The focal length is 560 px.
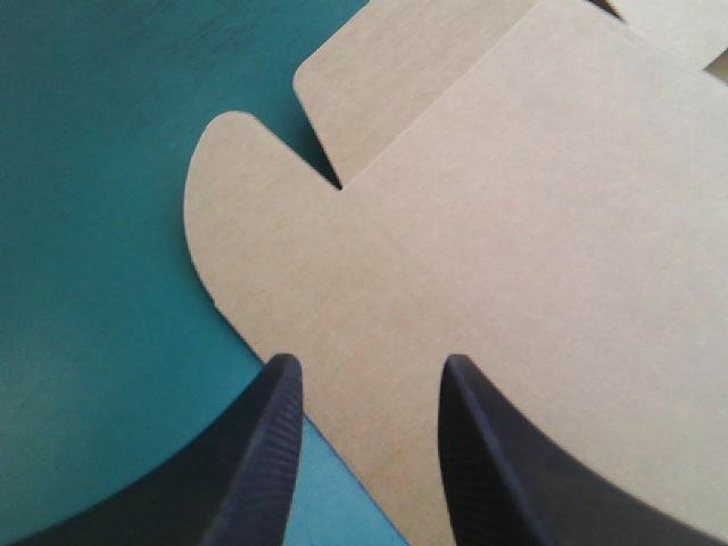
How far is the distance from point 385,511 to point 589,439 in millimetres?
106

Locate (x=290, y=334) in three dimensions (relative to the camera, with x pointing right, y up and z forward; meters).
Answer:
(-0.041, -0.050, 0.317)

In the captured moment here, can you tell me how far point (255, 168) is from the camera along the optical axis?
378 millimetres

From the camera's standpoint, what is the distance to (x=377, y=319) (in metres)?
0.33

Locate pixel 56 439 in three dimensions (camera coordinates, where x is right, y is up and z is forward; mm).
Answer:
(-155, -98, 288)

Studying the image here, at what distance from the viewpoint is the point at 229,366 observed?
0.31 m

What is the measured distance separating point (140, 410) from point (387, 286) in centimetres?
15.0

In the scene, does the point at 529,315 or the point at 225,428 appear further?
the point at 529,315

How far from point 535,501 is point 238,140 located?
34.6 cm

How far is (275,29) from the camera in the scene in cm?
45.5

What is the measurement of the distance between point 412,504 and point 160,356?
15.4 cm

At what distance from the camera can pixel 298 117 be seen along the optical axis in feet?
1.34

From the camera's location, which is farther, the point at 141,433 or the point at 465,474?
the point at 141,433

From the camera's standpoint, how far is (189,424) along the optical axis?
0.29m

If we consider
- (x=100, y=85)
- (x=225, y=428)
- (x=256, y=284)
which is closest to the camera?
(x=225, y=428)

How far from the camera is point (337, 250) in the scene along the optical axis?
34.8 centimetres

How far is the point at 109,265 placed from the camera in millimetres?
338
